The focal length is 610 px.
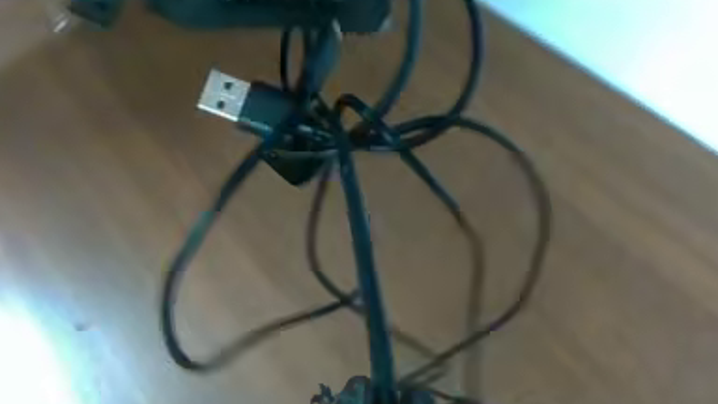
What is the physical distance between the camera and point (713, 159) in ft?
1.975

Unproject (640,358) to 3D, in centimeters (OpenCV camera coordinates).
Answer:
(24.7, 13.7, 52.1)

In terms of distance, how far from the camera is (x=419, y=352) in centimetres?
56.3

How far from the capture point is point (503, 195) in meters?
0.627

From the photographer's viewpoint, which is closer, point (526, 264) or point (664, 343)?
point (664, 343)

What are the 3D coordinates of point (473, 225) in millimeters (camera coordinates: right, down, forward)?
(118, 24, 616)

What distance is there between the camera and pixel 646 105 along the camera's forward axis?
2.134 feet

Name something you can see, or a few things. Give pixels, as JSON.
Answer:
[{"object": "silvery USB plug", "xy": [225, 96]}, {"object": "knot", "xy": [303, 148]}]

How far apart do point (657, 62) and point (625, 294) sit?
0.241 meters

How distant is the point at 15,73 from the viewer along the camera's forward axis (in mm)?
870

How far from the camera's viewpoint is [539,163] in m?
0.639

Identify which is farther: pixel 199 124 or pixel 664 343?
pixel 199 124

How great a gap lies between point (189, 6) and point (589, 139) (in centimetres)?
52.5

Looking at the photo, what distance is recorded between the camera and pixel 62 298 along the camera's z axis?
66.7 centimetres

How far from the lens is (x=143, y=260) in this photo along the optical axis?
672 mm

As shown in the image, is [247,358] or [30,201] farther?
[30,201]

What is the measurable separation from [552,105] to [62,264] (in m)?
0.574

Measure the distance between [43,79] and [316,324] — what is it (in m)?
0.551
